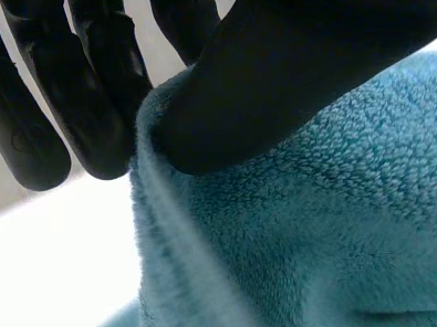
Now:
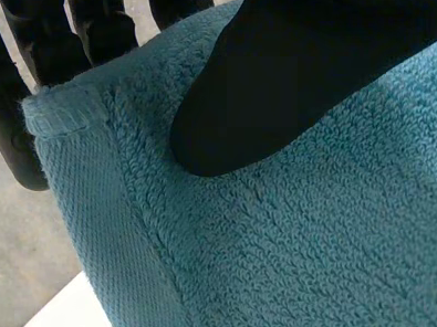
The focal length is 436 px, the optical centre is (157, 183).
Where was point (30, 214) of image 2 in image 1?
out of view
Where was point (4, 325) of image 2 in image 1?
out of view
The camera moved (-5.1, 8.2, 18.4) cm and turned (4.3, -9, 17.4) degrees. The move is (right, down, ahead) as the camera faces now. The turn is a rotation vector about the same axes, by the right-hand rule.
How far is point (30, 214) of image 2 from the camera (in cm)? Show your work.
Match in image 1: out of view, so can't triangulate
Estimated depth ≈ 49.5 cm
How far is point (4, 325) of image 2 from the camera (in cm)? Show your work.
Match in image 1: out of view, so can't triangulate
Estimated depth ≈ 51.1 cm
